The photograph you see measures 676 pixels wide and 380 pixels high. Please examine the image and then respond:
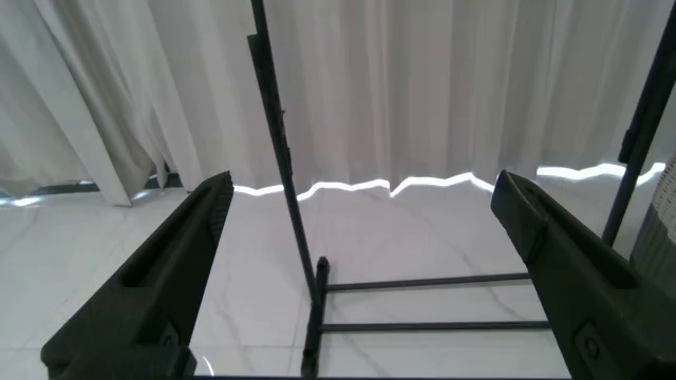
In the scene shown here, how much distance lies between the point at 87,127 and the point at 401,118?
4.323 ft

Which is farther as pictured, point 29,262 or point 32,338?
point 29,262

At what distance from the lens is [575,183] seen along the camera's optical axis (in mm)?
1431

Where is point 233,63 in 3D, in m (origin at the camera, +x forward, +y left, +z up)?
(1.339, 0.405, 0.505)

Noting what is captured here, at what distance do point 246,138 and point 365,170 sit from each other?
54.6 cm

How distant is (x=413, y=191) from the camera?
1487 mm

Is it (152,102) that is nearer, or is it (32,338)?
(32,338)

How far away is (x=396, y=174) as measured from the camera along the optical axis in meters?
1.514

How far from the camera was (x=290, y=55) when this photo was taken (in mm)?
1315

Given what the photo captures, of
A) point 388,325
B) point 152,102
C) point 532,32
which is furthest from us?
point 152,102

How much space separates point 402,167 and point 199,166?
92.8 cm

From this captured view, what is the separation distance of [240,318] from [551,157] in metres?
1.385

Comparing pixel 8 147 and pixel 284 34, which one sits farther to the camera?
pixel 8 147

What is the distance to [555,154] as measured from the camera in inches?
57.03

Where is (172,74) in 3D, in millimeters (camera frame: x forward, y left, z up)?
(1354, 656, 471)

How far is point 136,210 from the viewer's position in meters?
1.542

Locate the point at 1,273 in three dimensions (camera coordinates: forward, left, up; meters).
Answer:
(1.267, 1.257, -0.305)

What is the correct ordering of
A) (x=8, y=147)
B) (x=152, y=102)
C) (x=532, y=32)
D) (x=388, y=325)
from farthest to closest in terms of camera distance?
(x=8, y=147)
(x=152, y=102)
(x=532, y=32)
(x=388, y=325)

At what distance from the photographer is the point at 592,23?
3.810 feet

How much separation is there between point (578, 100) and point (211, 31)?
1.422 m

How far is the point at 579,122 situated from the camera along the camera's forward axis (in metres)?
1.357

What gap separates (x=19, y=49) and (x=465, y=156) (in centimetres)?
181.0

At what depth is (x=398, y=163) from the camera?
1500 mm
